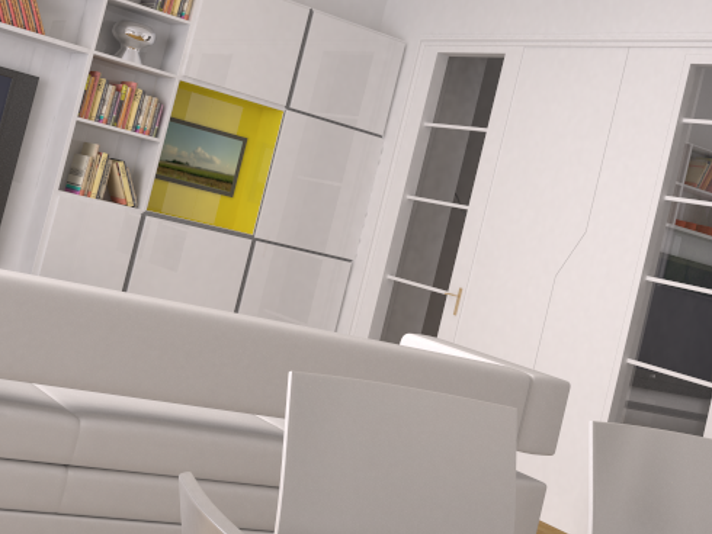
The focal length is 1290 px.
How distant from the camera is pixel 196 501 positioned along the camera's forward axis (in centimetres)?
104

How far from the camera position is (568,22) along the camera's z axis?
7024 millimetres

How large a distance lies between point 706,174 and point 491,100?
3.18 m

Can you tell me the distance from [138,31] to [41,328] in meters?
4.34

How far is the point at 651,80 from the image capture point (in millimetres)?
6402

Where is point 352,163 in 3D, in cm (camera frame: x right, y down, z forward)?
(-2, -67, 826)

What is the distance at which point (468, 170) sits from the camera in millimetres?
9034

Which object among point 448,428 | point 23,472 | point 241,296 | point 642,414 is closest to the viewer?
point 448,428

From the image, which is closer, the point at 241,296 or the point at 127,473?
the point at 127,473

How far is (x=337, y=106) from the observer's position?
26.7ft

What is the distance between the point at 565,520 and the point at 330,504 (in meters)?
4.49

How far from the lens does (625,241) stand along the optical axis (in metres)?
6.35

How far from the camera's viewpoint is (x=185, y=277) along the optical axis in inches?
306

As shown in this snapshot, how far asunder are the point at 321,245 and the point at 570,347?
220 centimetres

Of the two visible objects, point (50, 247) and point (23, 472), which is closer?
point (23, 472)

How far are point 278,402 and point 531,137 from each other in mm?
3706

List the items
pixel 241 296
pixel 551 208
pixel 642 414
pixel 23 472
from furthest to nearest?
1. pixel 241 296
2. pixel 551 208
3. pixel 642 414
4. pixel 23 472

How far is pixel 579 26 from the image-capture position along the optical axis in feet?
22.8

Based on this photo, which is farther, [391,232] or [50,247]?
[391,232]

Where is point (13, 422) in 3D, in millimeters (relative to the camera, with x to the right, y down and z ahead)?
(-877, 398, 3399)

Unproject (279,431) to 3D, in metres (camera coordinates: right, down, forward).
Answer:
(-0.23, 0.50, 4.01)

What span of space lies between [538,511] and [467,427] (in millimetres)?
2236

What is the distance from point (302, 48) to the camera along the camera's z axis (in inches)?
314
